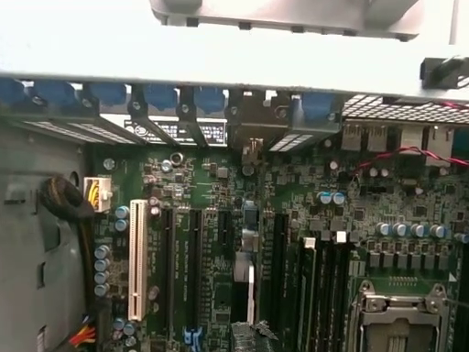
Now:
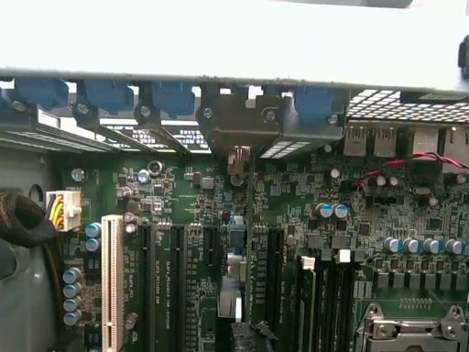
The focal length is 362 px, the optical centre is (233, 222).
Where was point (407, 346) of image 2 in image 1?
[395, 318]
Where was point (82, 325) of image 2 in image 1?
[110, 297]
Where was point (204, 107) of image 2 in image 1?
[231, 106]
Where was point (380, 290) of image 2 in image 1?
[372, 268]
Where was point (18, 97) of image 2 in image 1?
[88, 96]
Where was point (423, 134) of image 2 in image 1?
[409, 131]
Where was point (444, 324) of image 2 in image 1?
[428, 299]
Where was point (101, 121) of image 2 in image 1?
[149, 116]
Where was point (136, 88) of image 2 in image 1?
[178, 90]
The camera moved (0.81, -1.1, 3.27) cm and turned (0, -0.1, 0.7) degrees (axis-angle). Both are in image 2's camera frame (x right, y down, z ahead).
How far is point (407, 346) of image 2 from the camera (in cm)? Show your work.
Same point in image 1: (395, 318)
Lens distortion: small
Corrected for the turn = (395, 318) rotated by (0, 0.1, -0.7) degrees = (397, 316)
Parallax in y = 316 − 346 = -30 px
Pixels from centre = 316 − 222 = 94 px
Depth = (focal length × move down − pixels from centre × move ahead) ÷ parallax = (362 × (-1.1) − 94 × 3.27) ÷ (-30) = (-398.2 − 307.38) ÷ (-30) = -705.58 ÷ (-30) = 23.5 cm
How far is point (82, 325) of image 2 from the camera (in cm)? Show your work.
Same point in image 1: (110, 297)
Lens distortion: small
Corrected for the turn = (110, 297) rotated by (0, 0.1, -0.7) degrees = (112, 298)
Parallax in x = 112 − 82 = 30 px
Pixels from centre = 112 − 233 = -121 px
Depth = (focal length × move right − pixels from centre × move ahead) ÷ parallax = (362 × 0.81 − (-121) × 3.27) ÷ 30 = (293.22 − (-395.67)) ÷ 30 = 688.89 ÷ 30 = 23.0 cm
